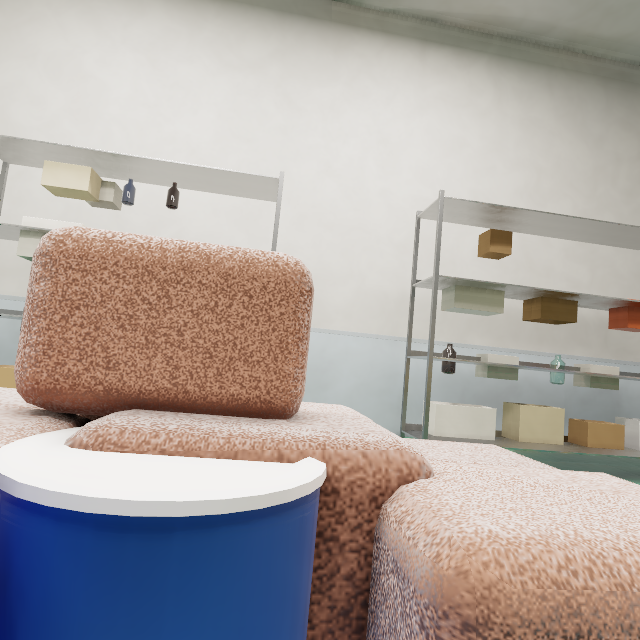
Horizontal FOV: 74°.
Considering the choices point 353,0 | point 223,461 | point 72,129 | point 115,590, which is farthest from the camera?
point 353,0

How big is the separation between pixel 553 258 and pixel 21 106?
522.3 centimetres

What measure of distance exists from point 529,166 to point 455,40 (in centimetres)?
152.0

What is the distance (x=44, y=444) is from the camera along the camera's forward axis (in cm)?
49.4

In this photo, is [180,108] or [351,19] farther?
[351,19]

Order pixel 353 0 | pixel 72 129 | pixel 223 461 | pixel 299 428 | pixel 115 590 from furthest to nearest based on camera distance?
pixel 353 0 > pixel 72 129 > pixel 299 428 > pixel 223 461 > pixel 115 590

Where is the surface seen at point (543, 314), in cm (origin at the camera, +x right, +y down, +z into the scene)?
(164.8, -4.1, 313.0)

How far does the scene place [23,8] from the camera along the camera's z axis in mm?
3817

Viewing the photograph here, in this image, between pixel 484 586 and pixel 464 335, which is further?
pixel 464 335

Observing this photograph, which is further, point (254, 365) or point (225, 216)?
point (225, 216)

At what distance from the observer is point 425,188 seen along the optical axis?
4.227 m

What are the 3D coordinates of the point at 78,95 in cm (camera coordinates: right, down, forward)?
(-217.4, -202.1, 382.1)

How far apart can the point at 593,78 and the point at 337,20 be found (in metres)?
2.850

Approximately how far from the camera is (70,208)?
3.729m

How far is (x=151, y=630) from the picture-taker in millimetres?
344

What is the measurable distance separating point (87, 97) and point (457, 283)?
3630 mm

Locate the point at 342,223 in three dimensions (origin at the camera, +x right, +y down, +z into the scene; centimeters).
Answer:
(21.6, -92.6, 407.3)

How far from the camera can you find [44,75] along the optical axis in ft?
12.445

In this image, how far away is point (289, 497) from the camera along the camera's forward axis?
1.354ft

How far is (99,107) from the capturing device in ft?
12.594

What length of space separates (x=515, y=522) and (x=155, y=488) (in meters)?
0.340

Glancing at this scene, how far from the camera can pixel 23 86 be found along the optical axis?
12.335 feet

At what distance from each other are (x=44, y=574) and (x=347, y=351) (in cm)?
365.7
